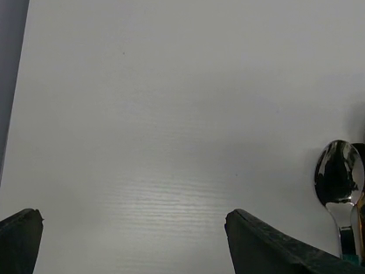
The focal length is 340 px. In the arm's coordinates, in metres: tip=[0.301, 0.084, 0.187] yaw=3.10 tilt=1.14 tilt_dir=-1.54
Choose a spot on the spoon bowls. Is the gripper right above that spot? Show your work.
Spoon bowls: at (340, 171)
Spot straight below the gripper: (166, 237)
Gap right in the image ≈ 0.149 m
Gap up in the image ≈ 0.051 m
Image right, in the arm's axes = (cos(yaw), sin(yaw)) = (cos(3.10), sin(3.10)) = (-0.999, 0.042)
Image up, in the arm's axes = (-sin(yaw), cos(yaw)) = (-0.042, -0.999)
Move = gap right × image right + gap up × image up = 0.149 × (-0.999, 0.042) + 0.051 × (-0.042, -0.999) = (-0.151, -0.045) m
Target = tip + move = (0.301, 0.084) + (-0.151, -0.045) = (0.150, 0.039) m
Distance to move = √((-0.151)² + (-0.045)²) = 0.158 m
Lined up (within 0.02 m)? 0.158 ≥ 0.02, so no
